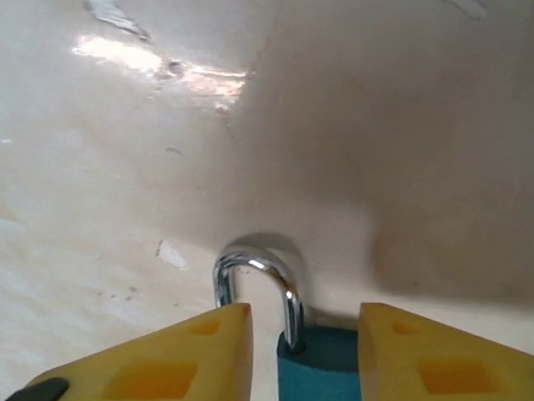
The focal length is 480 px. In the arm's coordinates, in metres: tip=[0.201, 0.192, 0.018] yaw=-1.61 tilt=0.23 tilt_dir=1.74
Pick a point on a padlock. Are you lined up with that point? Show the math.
Padlock: pixel (320, 400)
Spot straight below the gripper: (316, 288)
Offset right in the image ≈ 0.003 m
Offset up in the image ≈ -0.022 m
Image right, in the arm's axes = (cos(yaw), sin(yaw)) = (cos(-1.61), sin(-1.61)) = (-0.039, -0.999)
Image up, in the arm's axes = (-sin(yaw), cos(yaw)) = (0.999, -0.039)
Move = offset right × image right + offset up × image up = 0.003 × (-0.039, -0.999) + (-0.022) × (0.999, -0.039) = (-0.022, -0.002) m
Goal = tip + move = (0.201, 0.192) + (-0.022, -0.002) = (0.179, 0.190) m
Distance to move = √((-0.022)² + (-0.002)²) = 0.022 m
Lined up (within 0.02 m)? 0.022 ≥ 0.02, so no
